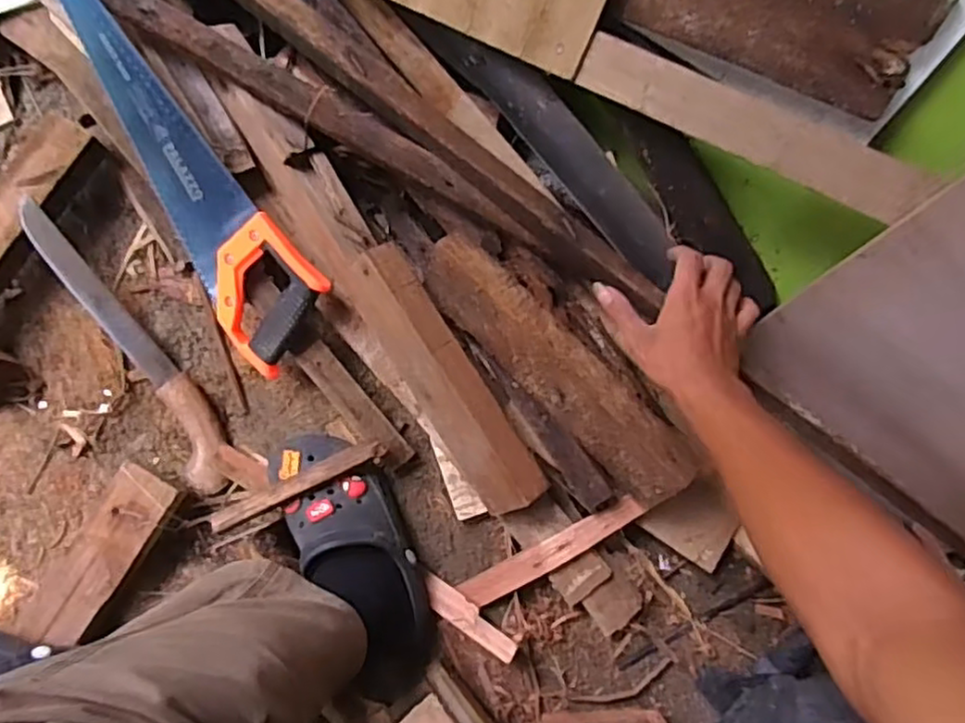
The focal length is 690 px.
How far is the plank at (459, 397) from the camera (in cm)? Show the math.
Endpoints: (361, 254), (527, 509)
Physical size ≈ 30.2 cm
Size in pixels = √((527 - 361)² + (509 - 254)²) = 304 px
Distance from the camera = focal length · physical size / size in pixels = 690 · 30.2 / 304 = 68.5 cm
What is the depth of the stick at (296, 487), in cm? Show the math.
Endpoints: (209, 526), (378, 446)
Physical size ≈ 19.2 cm
Size in pixels = √((378 - 209)² + (526 - 446)²) = 187 px
Distance from the camera = focal length · physical size / size in pixels = 690 · 19.2 / 187 = 70.8 cm
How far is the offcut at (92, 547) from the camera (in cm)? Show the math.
Endpoints: (157, 476), (34, 641)
Physical size ≈ 21.4 cm
Size in pixels = √((157 - 34)² + (641 - 476)²) = 206 px
Distance from the camera = focal length · physical size / size in pixels = 690 · 21.4 / 206 = 71.7 cm
